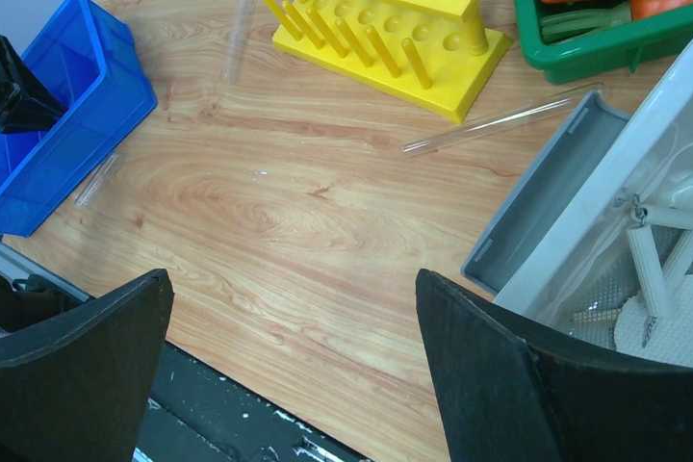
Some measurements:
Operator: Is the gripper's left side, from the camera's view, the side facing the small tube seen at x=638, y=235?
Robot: no
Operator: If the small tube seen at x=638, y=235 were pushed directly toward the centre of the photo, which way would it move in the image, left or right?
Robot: left
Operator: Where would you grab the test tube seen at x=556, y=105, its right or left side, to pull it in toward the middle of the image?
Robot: left
